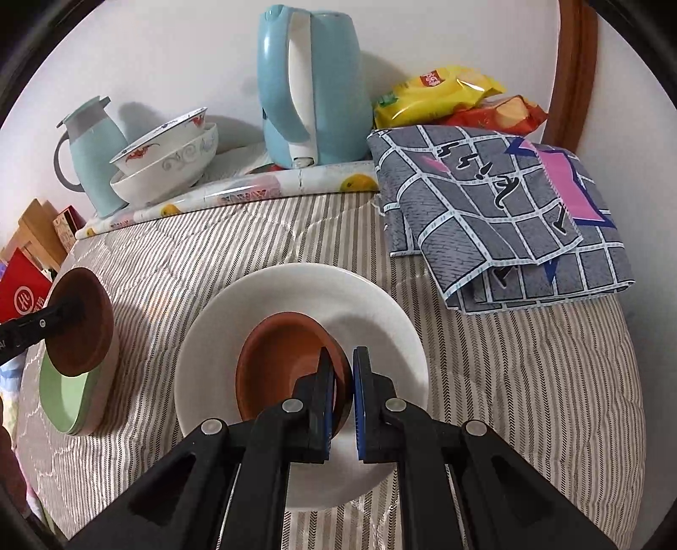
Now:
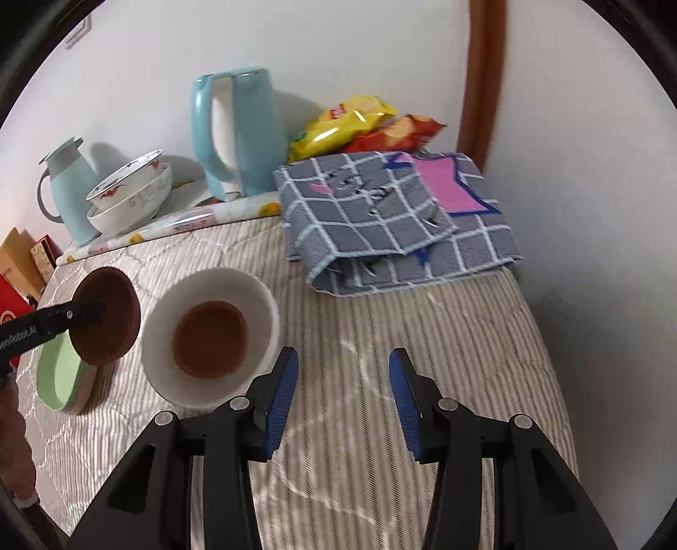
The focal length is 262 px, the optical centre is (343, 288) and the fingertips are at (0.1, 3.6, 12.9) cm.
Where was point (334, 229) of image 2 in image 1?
[474, 223]
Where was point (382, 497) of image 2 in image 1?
out of view
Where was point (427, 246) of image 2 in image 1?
[556, 257]
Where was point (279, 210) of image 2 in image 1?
[372, 185]
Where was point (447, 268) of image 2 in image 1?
[572, 287]
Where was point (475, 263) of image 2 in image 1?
[598, 283]
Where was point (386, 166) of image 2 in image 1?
[507, 150]
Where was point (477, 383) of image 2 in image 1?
[593, 424]
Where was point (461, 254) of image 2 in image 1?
[584, 270]
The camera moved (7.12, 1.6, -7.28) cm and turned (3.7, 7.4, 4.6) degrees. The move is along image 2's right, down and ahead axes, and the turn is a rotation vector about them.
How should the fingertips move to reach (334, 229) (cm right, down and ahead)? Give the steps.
Match in image 1: (474, 223)
Lens distortion: too large to triangulate
Estimated depth: about 23.8 cm
Right of the camera = (x - centre x) * depth / focal length = (334 - 343) * 23.8 / 262 = -0.8 cm
Down from the camera = (y - centre y) * depth / focal length = (229 - 288) * 23.8 / 262 = -5.4 cm
Offset = (right, down, depth) - fingertips = (-0.8, -5.4, 23.8) - (0.1, 3.6, 12.9) = (-0.9, -9.0, 10.9) cm
Would closing now pinch that exact spot? no
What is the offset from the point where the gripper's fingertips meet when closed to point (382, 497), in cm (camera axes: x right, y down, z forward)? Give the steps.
Match in image 1: out of view, so can't triangulate
Estimated depth: about 14.6 cm
Right of the camera: about 2.9 cm
Down from the camera: about 15.6 cm
Offset = (right, down, depth) - fingertips = (2.9, 15.6, 14.6) - (0.1, 3.6, 12.9) = (2.8, 12.0, 1.7) cm
Would closing now pinch that exact spot? no
